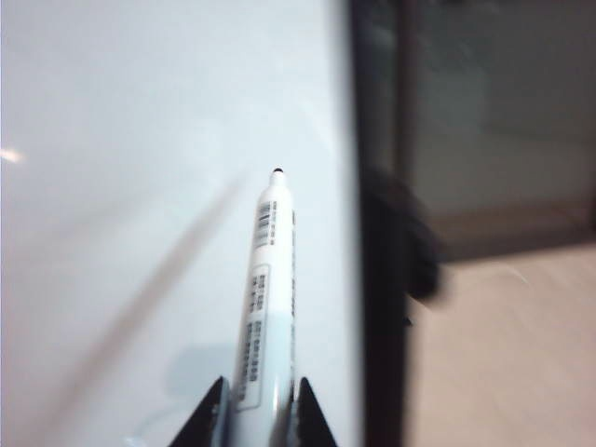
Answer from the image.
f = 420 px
In terms of distance to the camera, which is greater: the spot at (182, 360) or the spot at (562, 322)? My answer is the spot at (562, 322).
Find out if the spot at (142, 316) is farther than 0.1 m from the camera
(Y/N) Y
If you measured straight from the spot at (427, 328) to the spot at (142, 316) with a ruler, what would you get? Somewhere around 1.7 m.
Find the depth of the spot at (563, 409). It's 1.4 m away.
The spot at (496, 151): more than 1 m from the lens or not? (Y/N) Y
